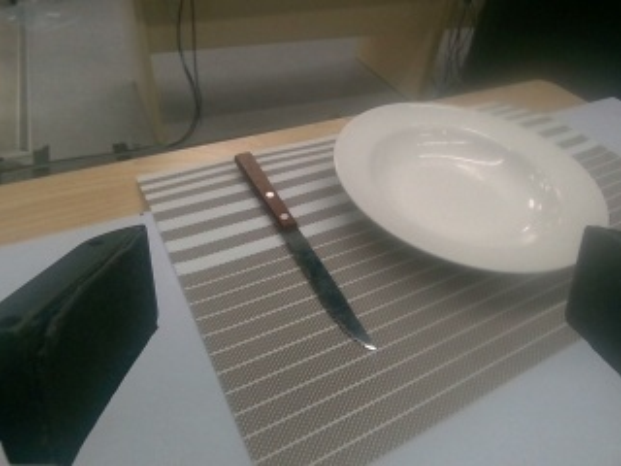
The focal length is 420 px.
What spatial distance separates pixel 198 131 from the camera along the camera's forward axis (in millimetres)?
1560

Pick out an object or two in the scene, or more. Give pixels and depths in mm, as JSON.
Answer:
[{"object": "knife", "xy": [307, 257], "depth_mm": 297}, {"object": "plate", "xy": [468, 185], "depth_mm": 367}]

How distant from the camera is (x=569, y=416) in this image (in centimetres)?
23.4

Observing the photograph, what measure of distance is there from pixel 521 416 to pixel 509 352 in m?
0.04

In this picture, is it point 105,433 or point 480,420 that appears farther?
point 480,420

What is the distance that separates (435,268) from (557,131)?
286 millimetres

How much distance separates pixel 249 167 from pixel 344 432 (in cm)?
22.2

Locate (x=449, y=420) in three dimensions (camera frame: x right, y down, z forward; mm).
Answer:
(75, 101, 226)

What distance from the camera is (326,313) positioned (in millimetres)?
267

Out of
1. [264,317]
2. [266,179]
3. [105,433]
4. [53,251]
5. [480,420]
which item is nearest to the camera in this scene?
[105,433]

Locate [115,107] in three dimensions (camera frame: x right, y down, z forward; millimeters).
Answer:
(-790, -508, 1700)

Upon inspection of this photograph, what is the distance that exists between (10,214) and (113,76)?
5.969ft

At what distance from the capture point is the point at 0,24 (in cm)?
218.8

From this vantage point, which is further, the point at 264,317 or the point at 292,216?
the point at 292,216

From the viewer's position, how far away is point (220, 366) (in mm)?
236

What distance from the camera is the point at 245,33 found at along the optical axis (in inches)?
55.19

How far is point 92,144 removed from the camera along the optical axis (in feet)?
4.95

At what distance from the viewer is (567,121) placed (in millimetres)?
491
